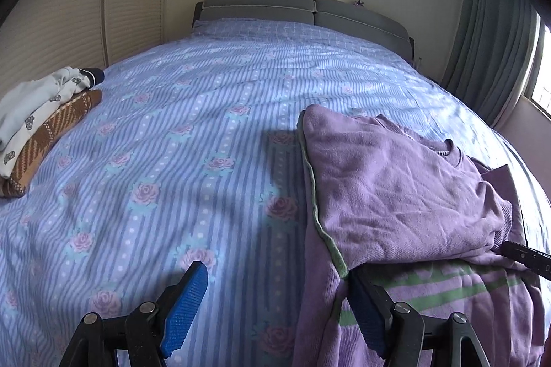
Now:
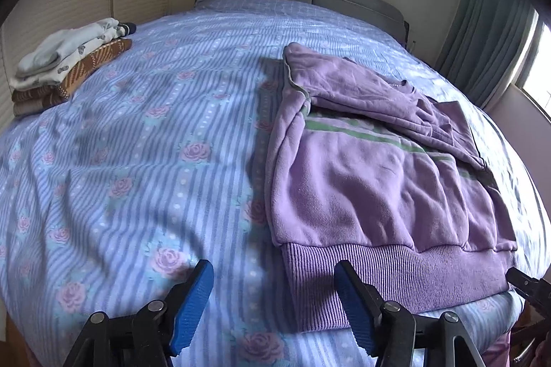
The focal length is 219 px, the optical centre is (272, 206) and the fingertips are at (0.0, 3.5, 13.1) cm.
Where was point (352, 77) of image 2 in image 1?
[409, 175]
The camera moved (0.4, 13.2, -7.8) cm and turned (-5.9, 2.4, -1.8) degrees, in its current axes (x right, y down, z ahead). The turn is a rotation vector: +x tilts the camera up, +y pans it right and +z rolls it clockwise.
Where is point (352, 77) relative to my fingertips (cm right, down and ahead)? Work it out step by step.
Match in image 1: (409, 175)
Lens distortion: too large to triangulate
Estimated depth ≈ 23.6 cm
Right of the camera ≈ 10.5 cm
Down from the camera ≈ -16.9 cm
From the fingertips = (right, down, depth) − fingertips = (10.5, -16.9, 23.6) − (0.0, 3.5, 13.1) = (10.5, -20.4, 10.5) cm
Between the fingers? no
